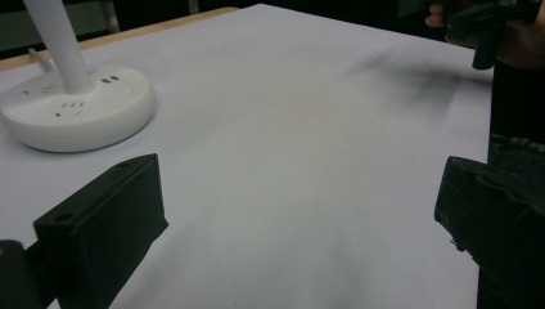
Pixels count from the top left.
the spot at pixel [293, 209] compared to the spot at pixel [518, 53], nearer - the spot at pixel [293, 209]
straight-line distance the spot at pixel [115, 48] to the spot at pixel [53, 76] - 6.5 inches
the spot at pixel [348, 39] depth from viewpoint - 19.6 inches
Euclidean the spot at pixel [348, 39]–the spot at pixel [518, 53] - 9.6 inches
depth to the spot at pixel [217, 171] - 8.7 inches
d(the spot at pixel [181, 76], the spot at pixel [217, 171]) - 7.2 inches
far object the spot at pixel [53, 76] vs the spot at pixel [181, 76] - the spot at pixel [181, 76]
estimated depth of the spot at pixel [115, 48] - 16.0 inches
